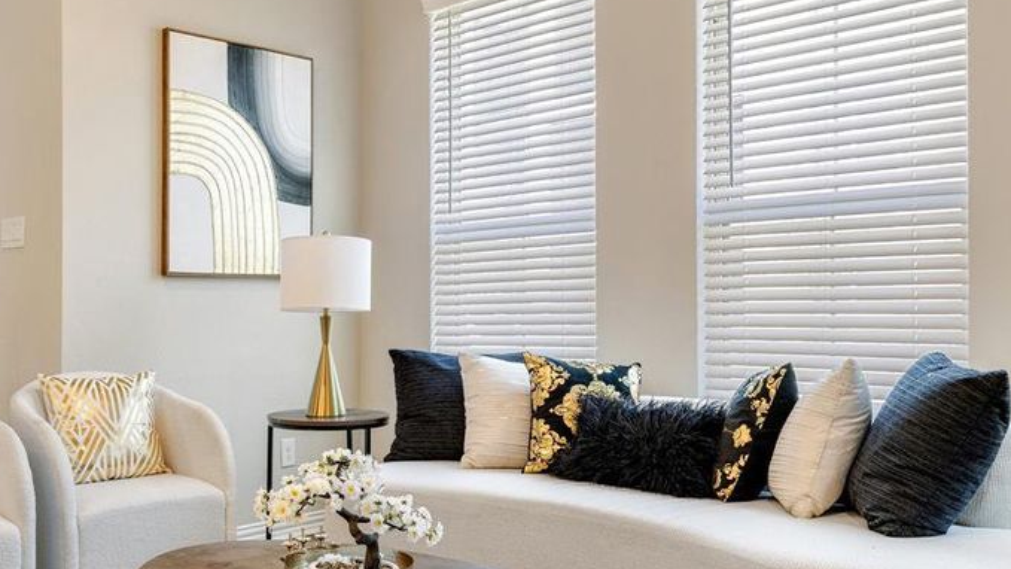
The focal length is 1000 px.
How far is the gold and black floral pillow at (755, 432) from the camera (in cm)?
275.4
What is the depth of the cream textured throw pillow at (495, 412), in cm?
339.5
